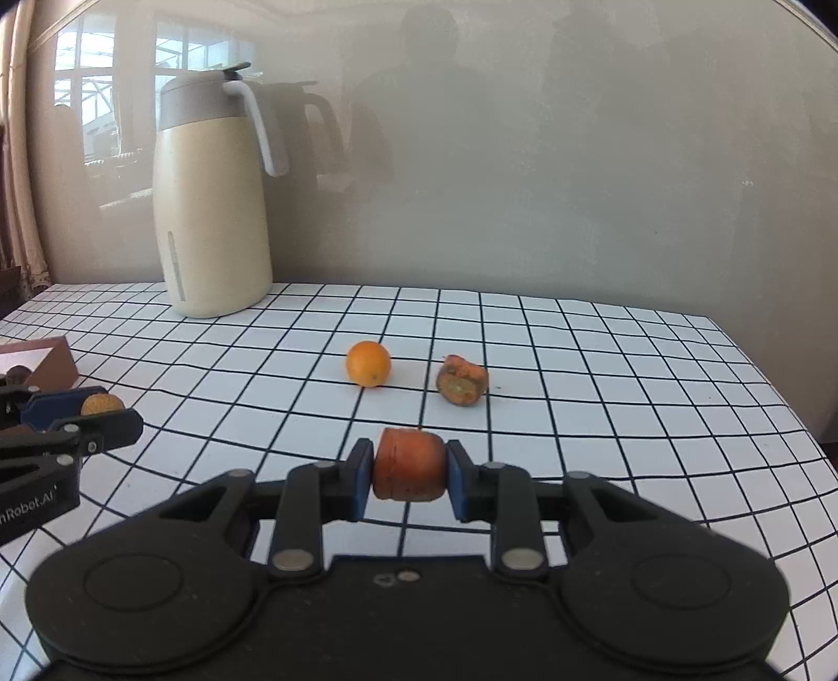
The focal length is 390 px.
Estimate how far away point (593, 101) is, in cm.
33.7
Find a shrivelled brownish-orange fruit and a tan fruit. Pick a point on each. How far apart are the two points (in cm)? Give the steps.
Shrivelled brownish-orange fruit: at (462, 380), depth ≈ 26.0 cm
Tan fruit: at (101, 404), depth ≈ 14.5 cm
Difference in the image plane ≈ 18.5 cm
Depth difference = 26.0 - 14.5 = 11.5 cm
Distance = √(difference in the image plane² + depth difference²) = √(18.5² + 11.5²) = 21.8 cm
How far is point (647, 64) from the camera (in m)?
0.29
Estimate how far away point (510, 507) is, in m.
0.07
